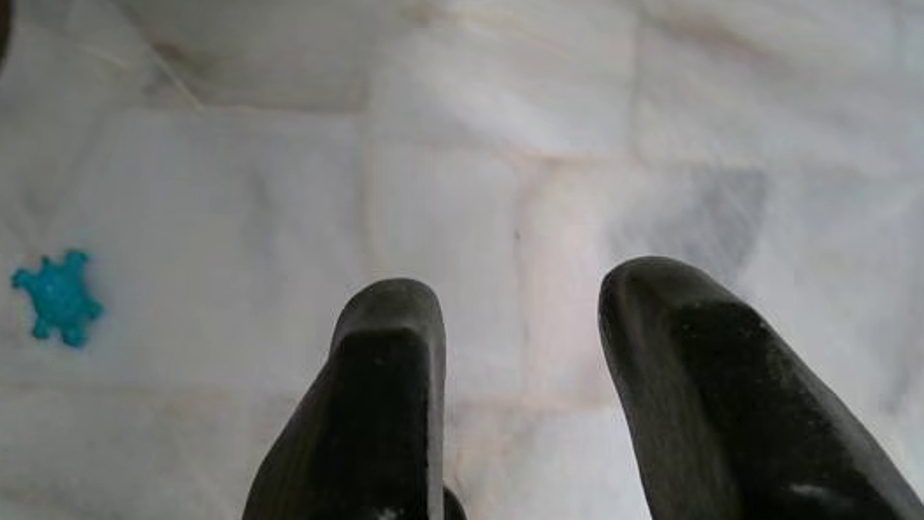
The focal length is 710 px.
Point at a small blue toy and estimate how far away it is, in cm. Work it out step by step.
Location: (64, 303)
Edge pixels: (47, 256), (70, 345)
Size in the image = sqrt((70 - 47)**2 + (345 - 256)**2) = 92 px
True size ~ 9.0 cm
Distance from the camera = focal length * true size / size in the image = 710 * 9.0 / 92 = 69.5 cm
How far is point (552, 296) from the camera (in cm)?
68.4
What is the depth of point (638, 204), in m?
0.708
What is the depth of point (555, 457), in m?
0.655
